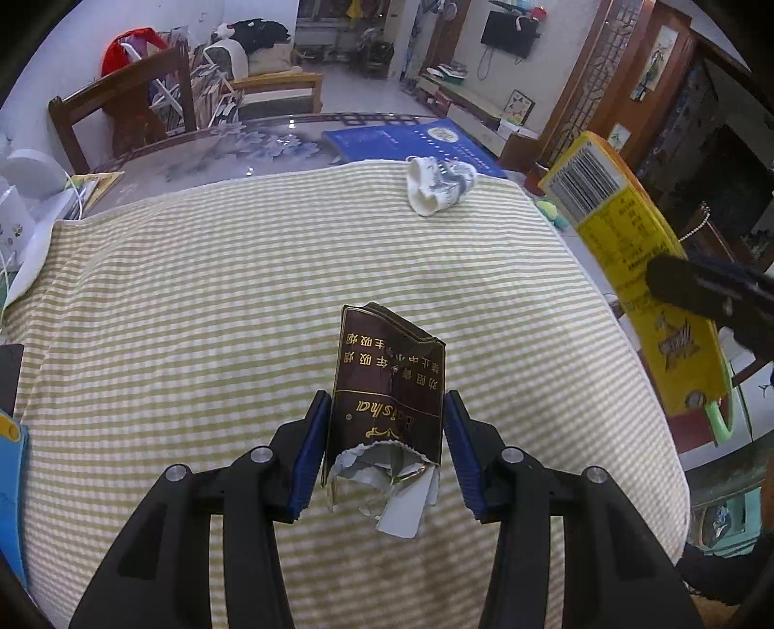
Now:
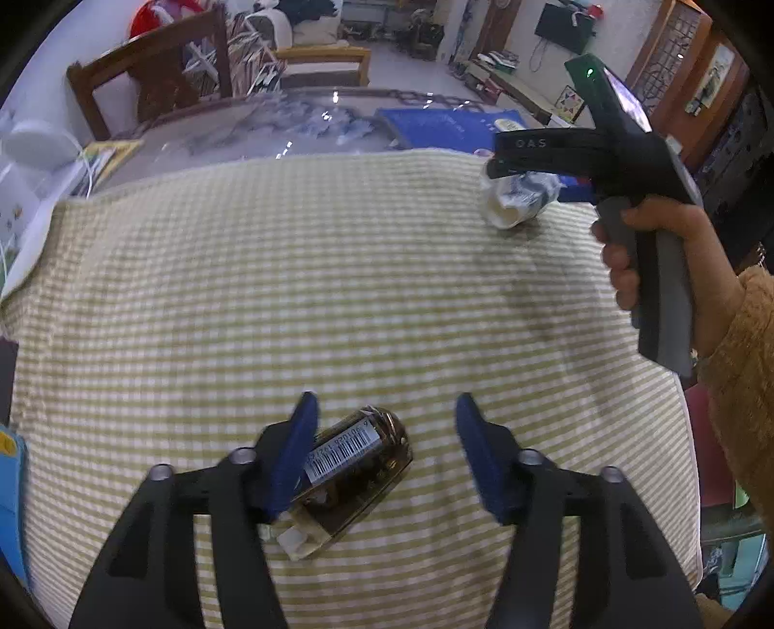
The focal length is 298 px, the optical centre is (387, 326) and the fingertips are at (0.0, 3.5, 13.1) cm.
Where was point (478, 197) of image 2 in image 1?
[406, 194]
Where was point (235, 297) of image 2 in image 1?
[215, 296]
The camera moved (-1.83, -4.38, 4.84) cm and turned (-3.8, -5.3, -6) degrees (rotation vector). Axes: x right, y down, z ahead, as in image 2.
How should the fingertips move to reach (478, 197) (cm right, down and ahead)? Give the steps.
Match in image 1: (406, 194)
Lens distortion: too large to triangulate
Depth ≈ 25.8 cm
Right of the camera ≈ 8.8 cm
Down from the camera ≈ -12.4 cm
Offset = (right, down, depth) − fingertips = (8.8, -12.4, 25.8) − (0.0, 3.5, 13.1) = (8.8, -15.9, 12.7) cm
Between the fingers? no
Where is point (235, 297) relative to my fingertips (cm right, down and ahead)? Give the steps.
Match in image 1: (215, 296)
Lens distortion: too large to triangulate
Depth ≈ 17.9 cm
Right of the camera ≈ -10.0 cm
Down from the camera ≈ -1.9 cm
Offset = (right, down, depth) − fingertips = (-10.0, -1.9, 17.9) − (0.0, 3.5, 13.1) = (-10.0, -5.4, 4.8) cm
Between the fingers? no
